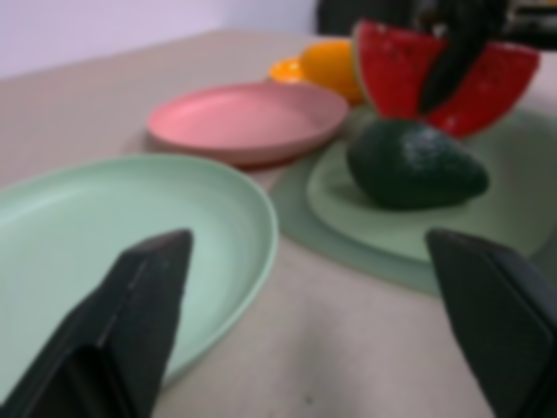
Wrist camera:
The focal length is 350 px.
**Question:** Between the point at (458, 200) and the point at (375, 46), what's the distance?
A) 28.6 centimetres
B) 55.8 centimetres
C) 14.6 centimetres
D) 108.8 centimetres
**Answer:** C) 14.6 centimetres

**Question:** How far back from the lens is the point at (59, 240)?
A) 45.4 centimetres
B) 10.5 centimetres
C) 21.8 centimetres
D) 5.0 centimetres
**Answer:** C) 21.8 centimetres

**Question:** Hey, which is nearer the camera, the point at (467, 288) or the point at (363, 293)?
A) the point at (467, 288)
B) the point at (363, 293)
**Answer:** A) the point at (467, 288)

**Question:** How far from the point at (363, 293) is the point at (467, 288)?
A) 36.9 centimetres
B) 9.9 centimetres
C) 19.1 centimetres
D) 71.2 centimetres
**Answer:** B) 9.9 centimetres

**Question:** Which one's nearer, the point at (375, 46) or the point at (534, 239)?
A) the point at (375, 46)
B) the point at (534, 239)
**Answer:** B) the point at (534, 239)

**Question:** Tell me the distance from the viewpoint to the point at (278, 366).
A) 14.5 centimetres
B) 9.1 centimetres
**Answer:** A) 14.5 centimetres

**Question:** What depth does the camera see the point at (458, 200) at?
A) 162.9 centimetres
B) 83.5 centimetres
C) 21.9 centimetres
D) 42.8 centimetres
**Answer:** C) 21.9 centimetres

